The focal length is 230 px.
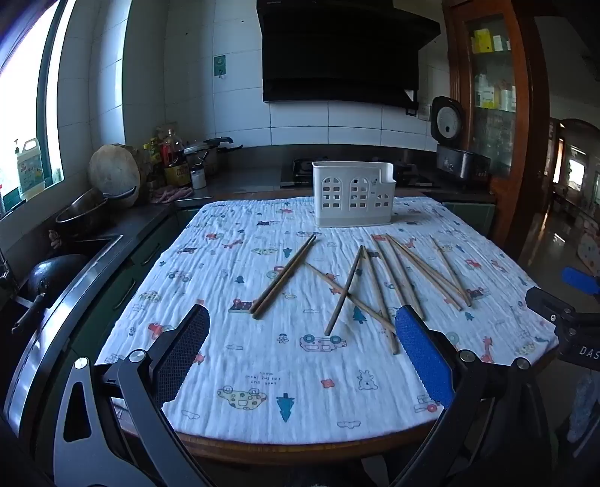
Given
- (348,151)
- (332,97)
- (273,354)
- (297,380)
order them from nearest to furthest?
(297,380)
(273,354)
(332,97)
(348,151)

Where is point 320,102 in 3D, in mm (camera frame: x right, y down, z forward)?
(100, -787, 1136)

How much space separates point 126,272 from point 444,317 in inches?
29.53

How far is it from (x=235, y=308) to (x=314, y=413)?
0.606ft

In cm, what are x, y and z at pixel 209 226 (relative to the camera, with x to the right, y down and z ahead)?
(-24.3, -4.2, 56.6)

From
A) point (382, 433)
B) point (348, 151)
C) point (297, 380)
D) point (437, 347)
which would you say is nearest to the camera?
point (437, 347)

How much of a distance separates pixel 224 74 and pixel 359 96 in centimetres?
77.7

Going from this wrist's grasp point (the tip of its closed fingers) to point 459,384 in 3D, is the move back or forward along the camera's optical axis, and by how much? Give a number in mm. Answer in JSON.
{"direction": "back", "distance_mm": 81}

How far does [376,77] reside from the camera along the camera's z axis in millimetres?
986

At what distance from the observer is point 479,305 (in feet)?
0.919

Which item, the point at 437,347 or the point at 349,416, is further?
the point at 349,416

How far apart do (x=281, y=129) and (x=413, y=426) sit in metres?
1.355

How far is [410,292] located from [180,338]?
0.324 m

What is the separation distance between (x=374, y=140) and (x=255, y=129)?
705 millimetres

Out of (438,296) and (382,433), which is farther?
(438,296)

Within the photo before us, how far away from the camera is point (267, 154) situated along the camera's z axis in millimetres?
1245

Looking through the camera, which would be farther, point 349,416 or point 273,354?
point 273,354

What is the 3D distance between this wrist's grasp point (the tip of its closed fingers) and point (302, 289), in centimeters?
22.0

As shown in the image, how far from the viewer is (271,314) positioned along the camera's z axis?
0.304 m

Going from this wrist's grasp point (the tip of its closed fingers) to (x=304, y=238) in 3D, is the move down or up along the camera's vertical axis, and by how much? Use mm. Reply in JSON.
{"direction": "up", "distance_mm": 42}

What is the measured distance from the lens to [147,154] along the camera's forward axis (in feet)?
2.832

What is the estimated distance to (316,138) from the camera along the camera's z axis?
1242mm

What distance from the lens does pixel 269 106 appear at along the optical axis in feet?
3.706

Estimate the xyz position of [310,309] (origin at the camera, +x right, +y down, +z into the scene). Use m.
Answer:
(0.011, 0.093, 0.310)

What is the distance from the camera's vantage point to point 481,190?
37.26 inches

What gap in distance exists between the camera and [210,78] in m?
1.005

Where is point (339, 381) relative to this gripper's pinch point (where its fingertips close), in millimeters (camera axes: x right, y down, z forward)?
(39, 113, 82)
